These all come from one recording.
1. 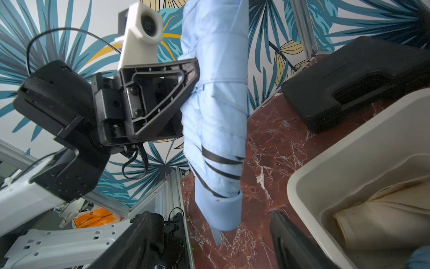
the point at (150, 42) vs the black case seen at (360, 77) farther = black case seen at (360, 77)
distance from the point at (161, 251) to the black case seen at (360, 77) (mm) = 575
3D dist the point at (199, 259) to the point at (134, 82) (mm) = 408
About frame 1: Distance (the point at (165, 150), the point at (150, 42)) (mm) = 498
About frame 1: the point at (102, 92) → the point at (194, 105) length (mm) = 86
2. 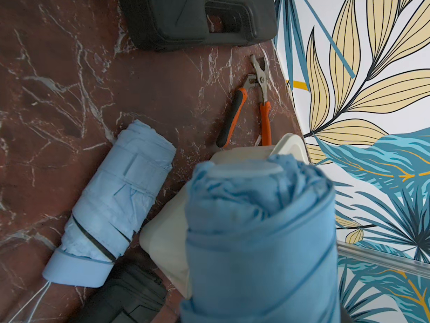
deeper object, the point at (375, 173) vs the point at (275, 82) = point at (375, 173)
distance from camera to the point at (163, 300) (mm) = 280
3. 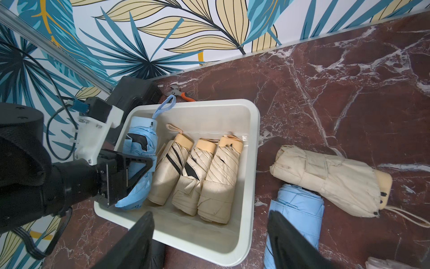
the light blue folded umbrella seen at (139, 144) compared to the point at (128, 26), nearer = light blue folded umbrella seen at (139, 144)
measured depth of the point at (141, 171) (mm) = 279
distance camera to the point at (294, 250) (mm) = 68
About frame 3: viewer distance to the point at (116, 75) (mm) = 680
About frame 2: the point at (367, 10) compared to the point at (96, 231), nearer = point at (96, 231)
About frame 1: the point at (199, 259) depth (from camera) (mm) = 371
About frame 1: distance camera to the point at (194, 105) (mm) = 122
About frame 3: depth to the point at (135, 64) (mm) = 610
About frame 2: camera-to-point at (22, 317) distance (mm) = 252
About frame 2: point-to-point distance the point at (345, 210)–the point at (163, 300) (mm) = 696
